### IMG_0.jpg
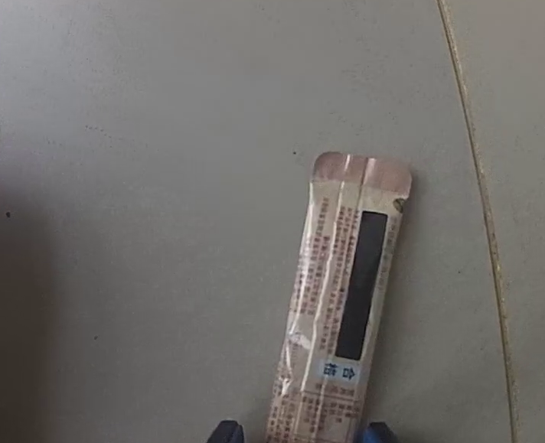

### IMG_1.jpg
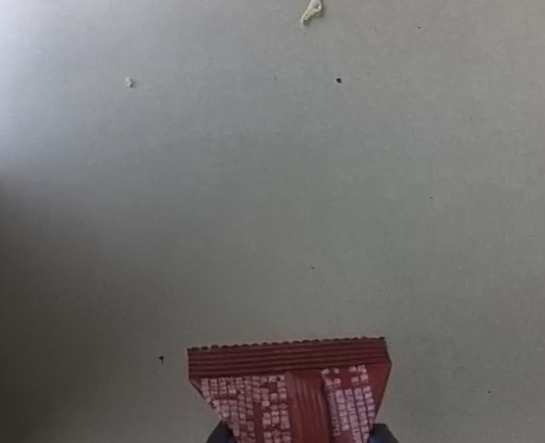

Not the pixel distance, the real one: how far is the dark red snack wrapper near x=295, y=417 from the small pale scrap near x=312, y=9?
6.1 inches.
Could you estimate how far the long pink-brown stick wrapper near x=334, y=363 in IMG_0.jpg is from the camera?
5.3 inches.
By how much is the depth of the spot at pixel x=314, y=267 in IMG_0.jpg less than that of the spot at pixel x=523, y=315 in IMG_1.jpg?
1.5 inches.
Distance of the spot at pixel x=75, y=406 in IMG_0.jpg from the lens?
5.4 inches.
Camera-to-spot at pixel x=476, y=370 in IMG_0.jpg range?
5.1 inches.
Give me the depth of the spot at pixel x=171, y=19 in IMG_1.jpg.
8.6 inches.
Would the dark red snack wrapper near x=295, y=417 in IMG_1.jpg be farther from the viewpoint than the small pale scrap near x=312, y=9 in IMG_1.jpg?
Nope.
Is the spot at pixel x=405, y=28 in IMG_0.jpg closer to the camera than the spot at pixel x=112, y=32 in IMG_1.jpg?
Yep.
